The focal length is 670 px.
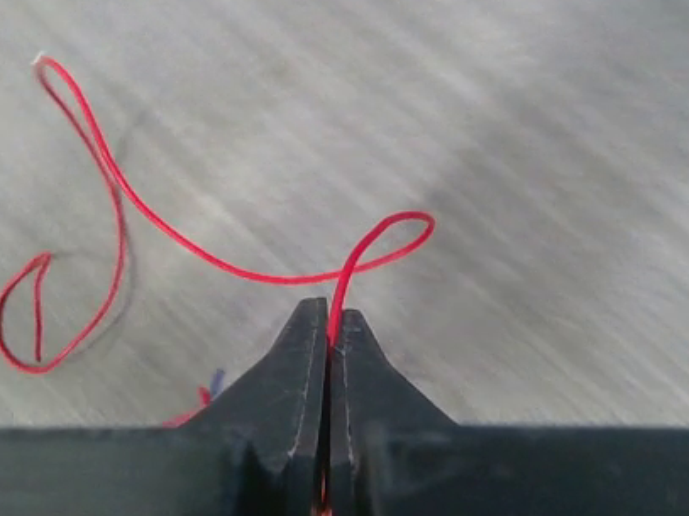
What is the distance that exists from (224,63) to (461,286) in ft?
0.37

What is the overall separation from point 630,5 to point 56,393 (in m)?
0.24

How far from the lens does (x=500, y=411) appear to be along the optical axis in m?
0.22

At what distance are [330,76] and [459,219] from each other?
2.54 inches

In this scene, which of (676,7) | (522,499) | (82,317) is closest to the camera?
(522,499)

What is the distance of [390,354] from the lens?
224mm

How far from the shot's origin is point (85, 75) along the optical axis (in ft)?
0.80

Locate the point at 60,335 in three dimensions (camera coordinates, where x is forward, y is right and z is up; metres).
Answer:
(0.255, -0.110, -0.030)

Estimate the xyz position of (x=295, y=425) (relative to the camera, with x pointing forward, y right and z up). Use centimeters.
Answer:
(8.1, -0.6, -2.0)

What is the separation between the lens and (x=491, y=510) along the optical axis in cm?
3.2

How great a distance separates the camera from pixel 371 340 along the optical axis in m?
0.12

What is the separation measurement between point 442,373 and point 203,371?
8.6 centimetres

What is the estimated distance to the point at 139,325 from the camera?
0.808ft

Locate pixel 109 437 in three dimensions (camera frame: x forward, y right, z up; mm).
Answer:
(35, -12, -9)

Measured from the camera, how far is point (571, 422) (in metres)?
0.21

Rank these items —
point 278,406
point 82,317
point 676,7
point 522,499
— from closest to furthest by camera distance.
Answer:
point 522,499, point 278,406, point 676,7, point 82,317

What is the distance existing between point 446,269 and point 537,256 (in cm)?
2.9

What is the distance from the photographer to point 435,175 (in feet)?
0.71

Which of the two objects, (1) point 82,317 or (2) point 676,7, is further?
(1) point 82,317

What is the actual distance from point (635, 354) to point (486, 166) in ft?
0.24

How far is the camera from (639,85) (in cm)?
20.0

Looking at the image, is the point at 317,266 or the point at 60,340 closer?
the point at 317,266

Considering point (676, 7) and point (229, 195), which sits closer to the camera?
point (676, 7)
